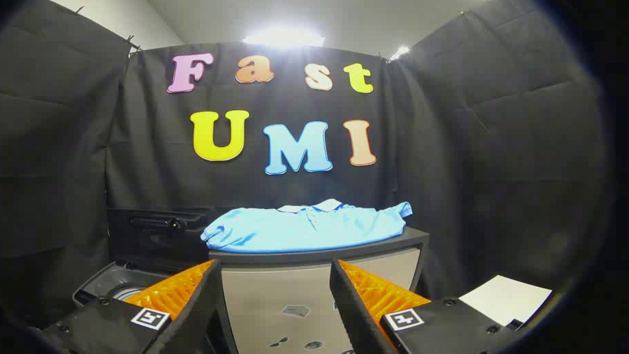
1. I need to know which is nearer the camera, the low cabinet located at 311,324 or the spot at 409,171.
The low cabinet located at 311,324.
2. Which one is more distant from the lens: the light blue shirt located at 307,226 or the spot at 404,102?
The spot at 404,102.
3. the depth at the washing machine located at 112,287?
374 millimeters.
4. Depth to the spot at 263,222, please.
443 millimeters.
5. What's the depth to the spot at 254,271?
314 millimeters.
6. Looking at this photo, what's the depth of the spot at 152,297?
75 millimeters.
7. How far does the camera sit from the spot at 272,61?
1230 millimeters.
